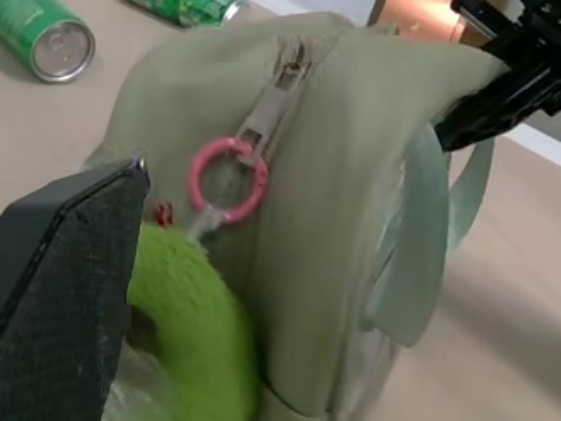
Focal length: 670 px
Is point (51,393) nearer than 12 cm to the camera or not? yep
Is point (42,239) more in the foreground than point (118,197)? yep
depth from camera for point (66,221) 7.5 cm, roughly.
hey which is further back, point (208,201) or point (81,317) Point (208,201) is farther.
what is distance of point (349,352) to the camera Somewhere near 15.9 cm.
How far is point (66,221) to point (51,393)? Around 1.8 cm.
